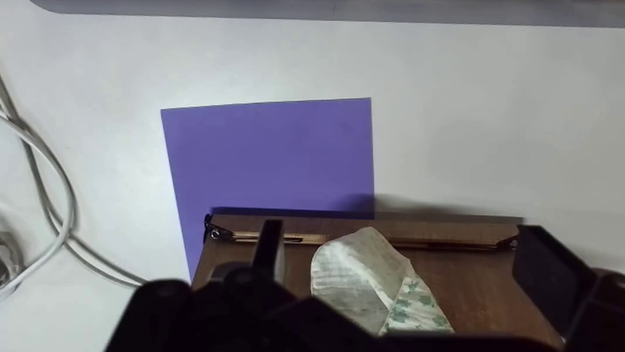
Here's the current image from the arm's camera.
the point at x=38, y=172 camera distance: 562 mm
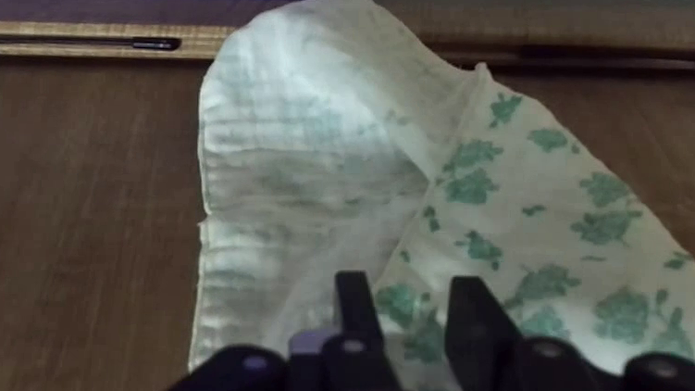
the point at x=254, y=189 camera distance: 249 mm
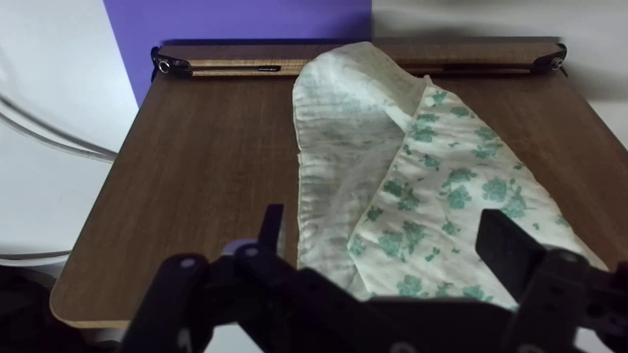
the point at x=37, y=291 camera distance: 488 mm
